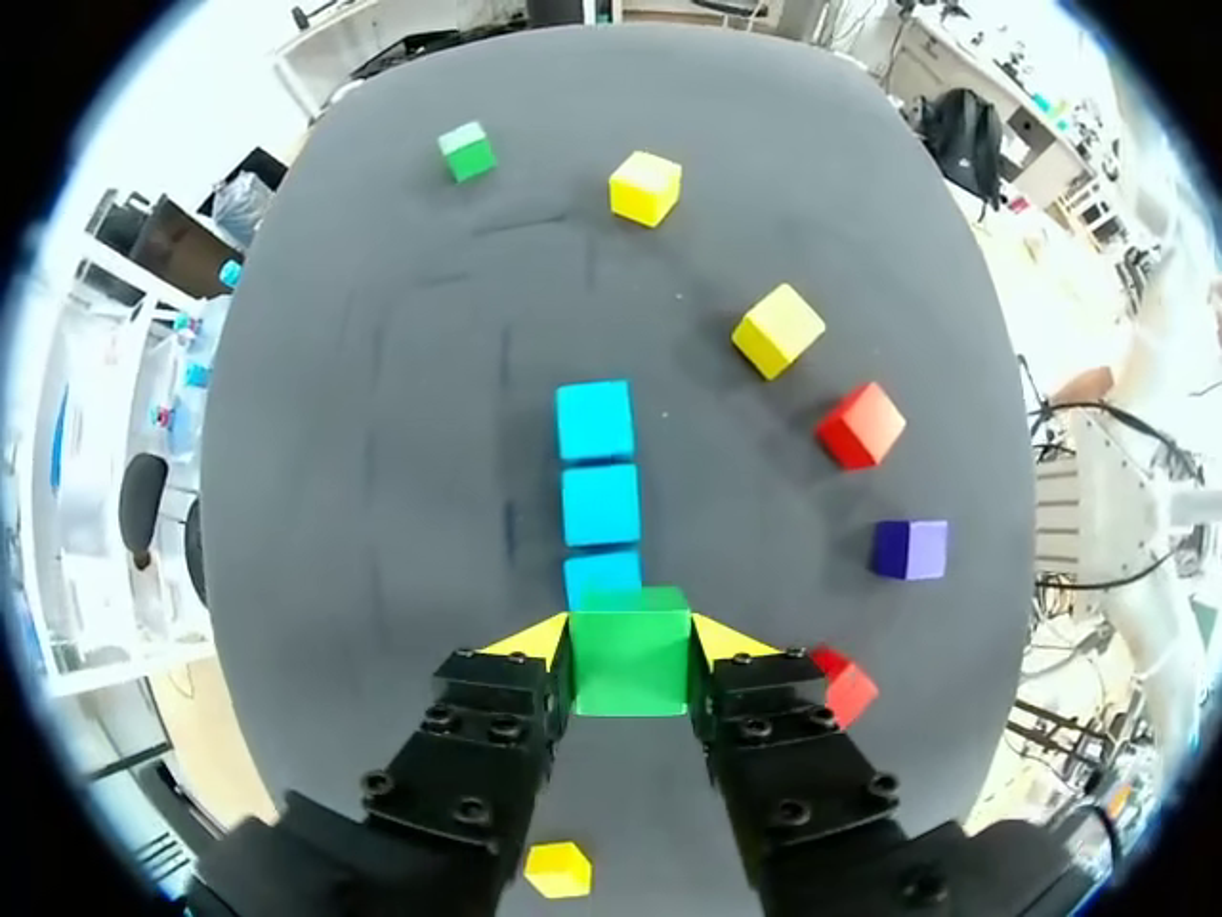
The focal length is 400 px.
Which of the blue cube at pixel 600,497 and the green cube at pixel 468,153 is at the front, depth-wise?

blue cube

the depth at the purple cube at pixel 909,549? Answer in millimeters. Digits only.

159

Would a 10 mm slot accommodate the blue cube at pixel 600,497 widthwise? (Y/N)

N

